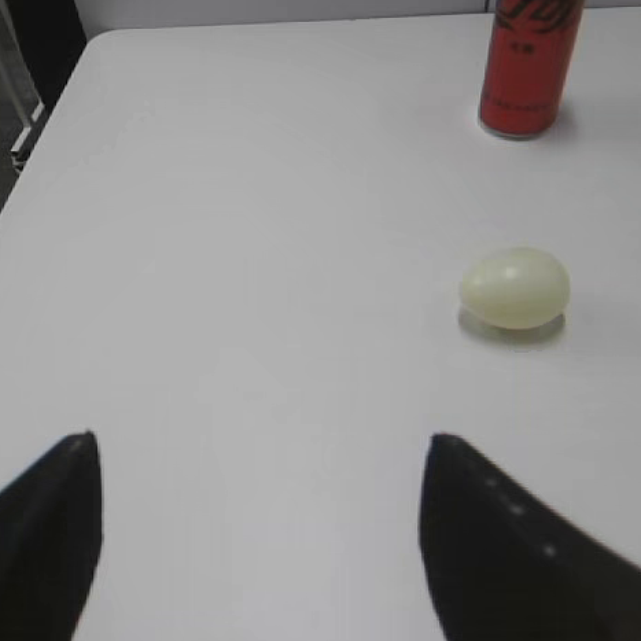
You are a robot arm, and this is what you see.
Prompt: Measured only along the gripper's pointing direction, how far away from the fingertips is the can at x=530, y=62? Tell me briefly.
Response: Estimated 37.1 centimetres.

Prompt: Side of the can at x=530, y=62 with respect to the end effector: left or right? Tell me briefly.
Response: I'm going with right.

